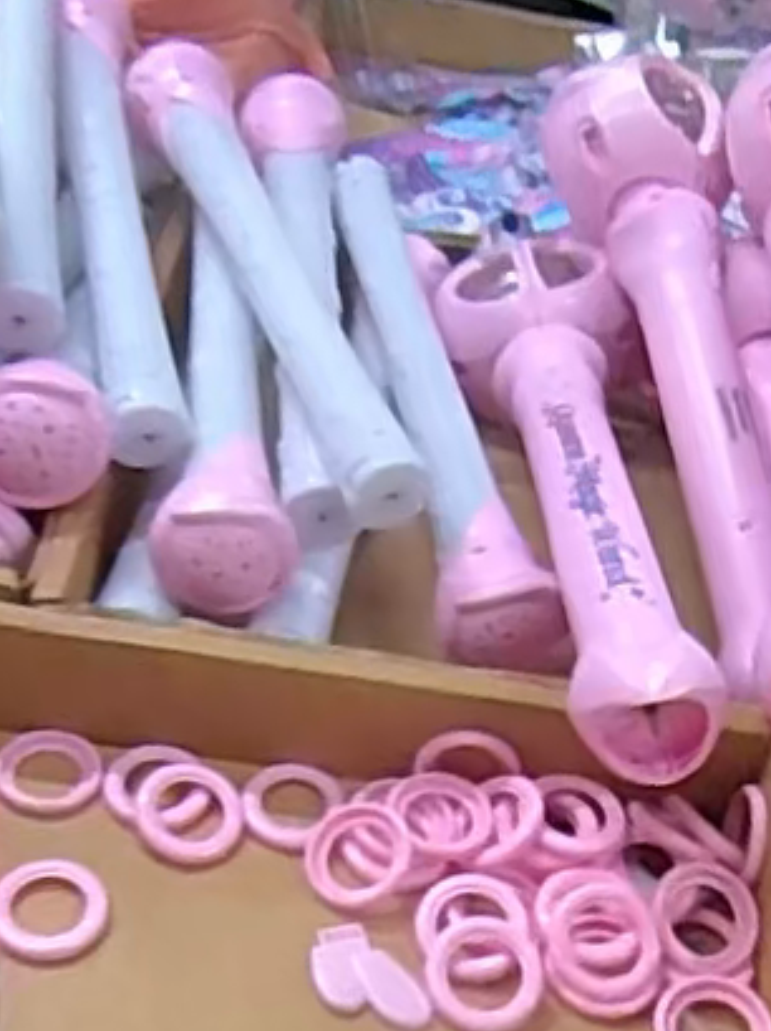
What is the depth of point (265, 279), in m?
0.601
